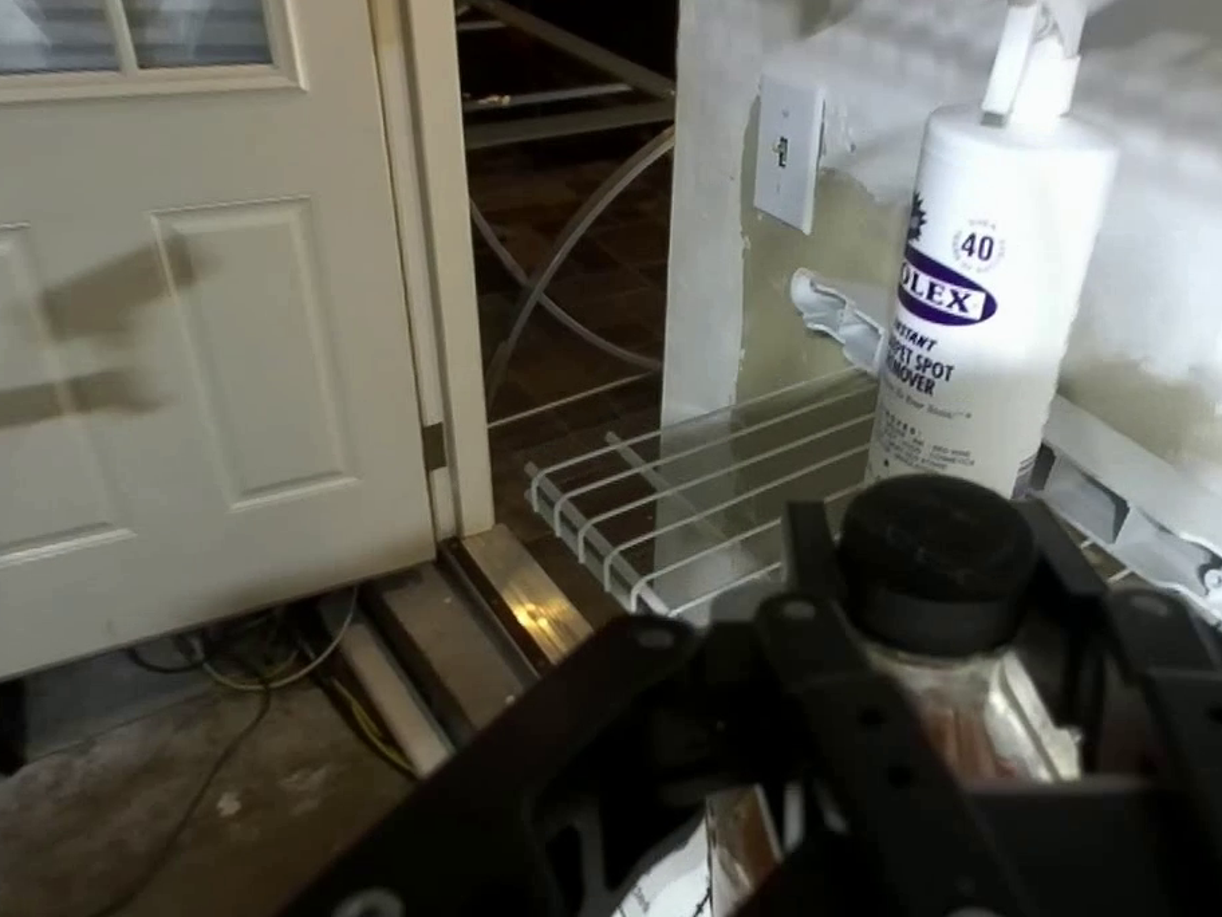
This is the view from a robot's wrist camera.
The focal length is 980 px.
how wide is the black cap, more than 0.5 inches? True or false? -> true
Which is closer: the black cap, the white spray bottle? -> the black cap
